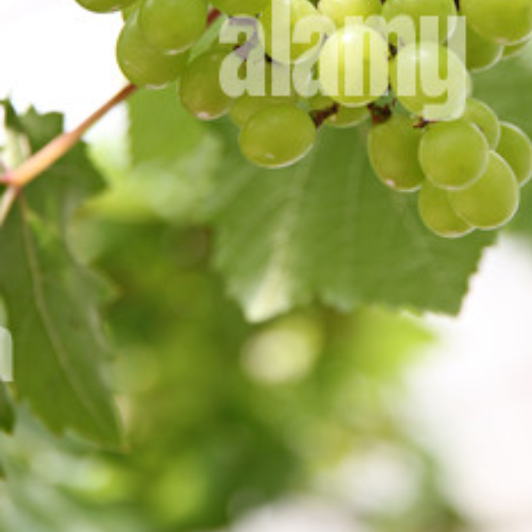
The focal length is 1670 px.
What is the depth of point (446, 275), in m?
0.427
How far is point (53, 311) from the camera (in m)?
0.414
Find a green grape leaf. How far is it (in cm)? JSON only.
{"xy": [302, 222], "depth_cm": 47.5}
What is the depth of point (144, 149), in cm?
51.9
